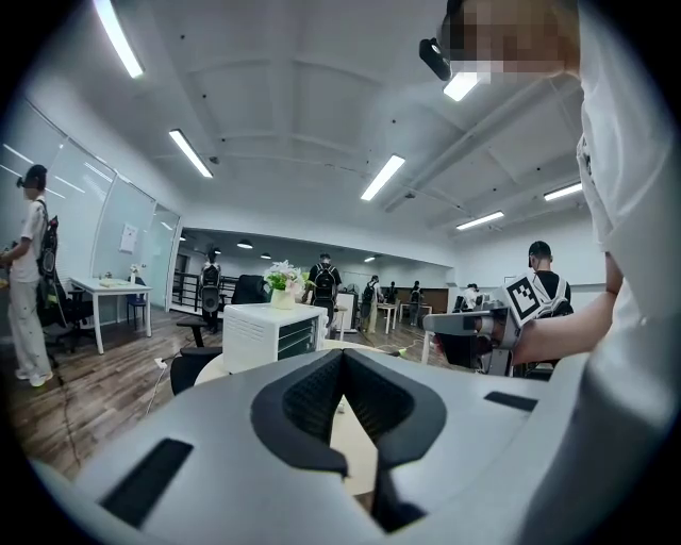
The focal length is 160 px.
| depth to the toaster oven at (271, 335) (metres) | 0.4 |
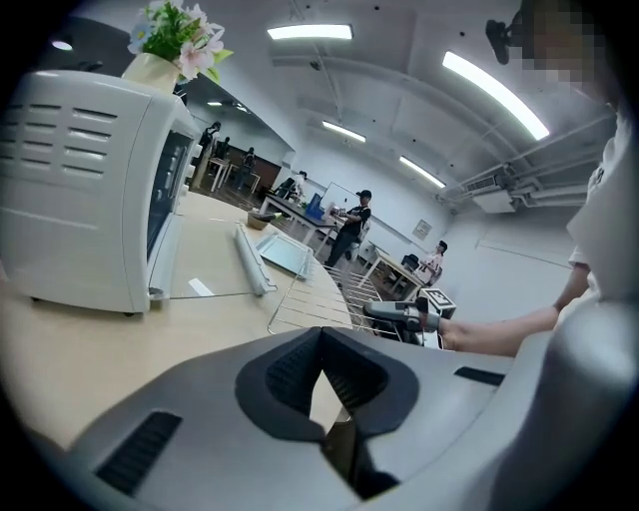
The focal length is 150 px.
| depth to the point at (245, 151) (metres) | 4.0 |
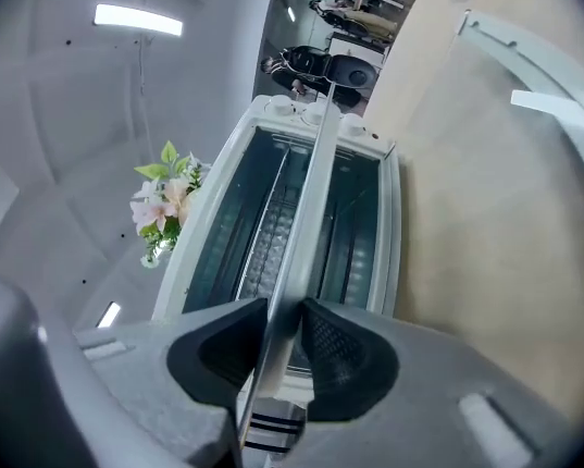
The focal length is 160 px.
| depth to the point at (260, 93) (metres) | 2.6 |
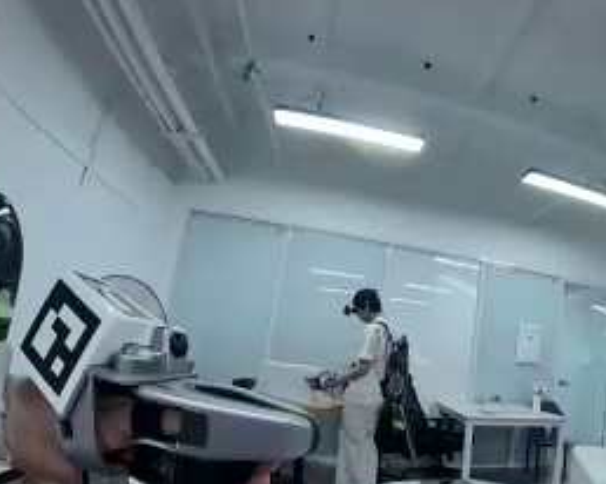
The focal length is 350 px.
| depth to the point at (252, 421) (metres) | 0.2 |
